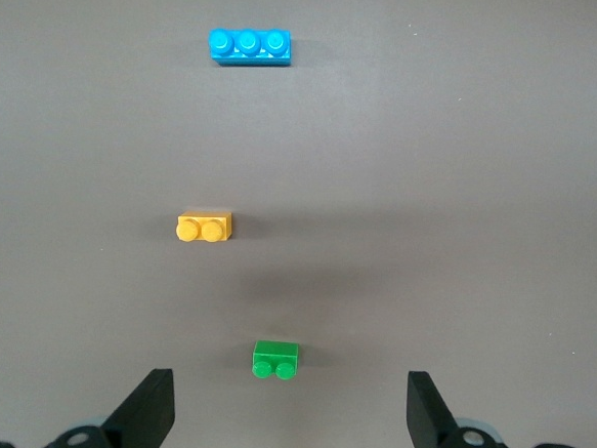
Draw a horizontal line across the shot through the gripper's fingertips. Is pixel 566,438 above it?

No.

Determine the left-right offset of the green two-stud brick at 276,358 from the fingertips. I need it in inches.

1.9 in left.

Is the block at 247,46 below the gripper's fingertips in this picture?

No.

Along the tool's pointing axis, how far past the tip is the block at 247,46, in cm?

32.0 cm.

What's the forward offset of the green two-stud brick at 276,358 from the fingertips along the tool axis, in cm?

38.6 cm.

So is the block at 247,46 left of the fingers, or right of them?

Left.

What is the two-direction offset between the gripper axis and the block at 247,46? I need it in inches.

2.8 in left / 9.8 in up.

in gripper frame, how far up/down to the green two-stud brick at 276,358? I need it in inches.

6.1 in down.

